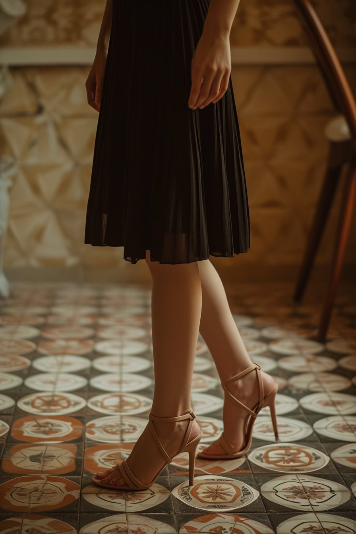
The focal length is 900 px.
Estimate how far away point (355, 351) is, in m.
2.326
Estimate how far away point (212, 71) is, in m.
1.435
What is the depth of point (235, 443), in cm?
168.5
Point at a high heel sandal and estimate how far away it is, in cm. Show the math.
Location: (183, 448)
Edges: (104, 487), (201, 431)
Apparent span = sqrt((201 - 104)**2 + (487 - 431)**2) = 112 px
True span ~ 19.4 cm
Distance from the camera = focal length * true span / apparent span = 900 * 19.4 / 112 = 155.9 cm
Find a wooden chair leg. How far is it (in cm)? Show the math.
Location: (317, 228)
Edges: (295, 302), (335, 166)
Apparent span = sqrt((335 - 295)**2 + (302 - 166)**2) = 142 px
True span ~ 42.5 cm
Distance from the camera = focal length * true span / apparent span = 900 * 42.5 / 142 = 269.4 cm
